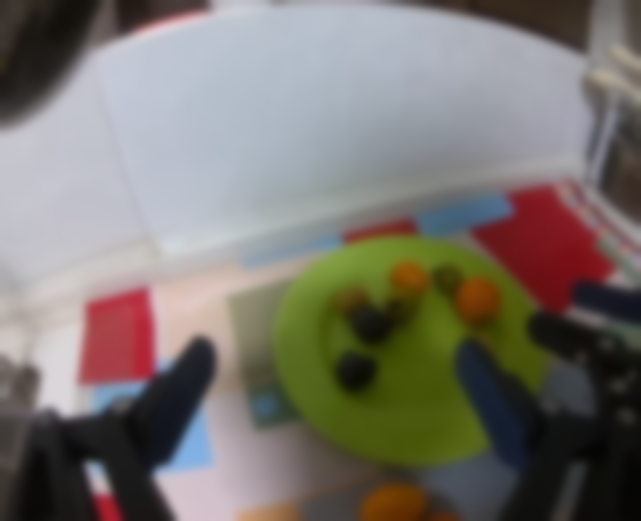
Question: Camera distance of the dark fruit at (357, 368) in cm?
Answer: 19.8 centimeters

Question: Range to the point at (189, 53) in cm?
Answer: 18.5 centimeters

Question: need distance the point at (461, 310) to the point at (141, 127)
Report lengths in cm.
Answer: 30.1 centimeters

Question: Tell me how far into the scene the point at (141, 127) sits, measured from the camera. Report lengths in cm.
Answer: 20.8 centimeters

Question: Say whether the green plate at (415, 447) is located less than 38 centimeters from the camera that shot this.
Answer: yep

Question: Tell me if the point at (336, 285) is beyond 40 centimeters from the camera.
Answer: nope

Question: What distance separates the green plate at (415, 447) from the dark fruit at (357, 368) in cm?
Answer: 6.6 centimeters

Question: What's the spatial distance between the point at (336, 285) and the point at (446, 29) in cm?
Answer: 27.5 centimeters

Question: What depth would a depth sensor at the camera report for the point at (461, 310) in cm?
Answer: 23.0 centimeters

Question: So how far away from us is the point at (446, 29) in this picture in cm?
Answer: 22.4 centimeters

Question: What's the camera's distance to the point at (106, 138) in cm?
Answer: 20.1 centimeters

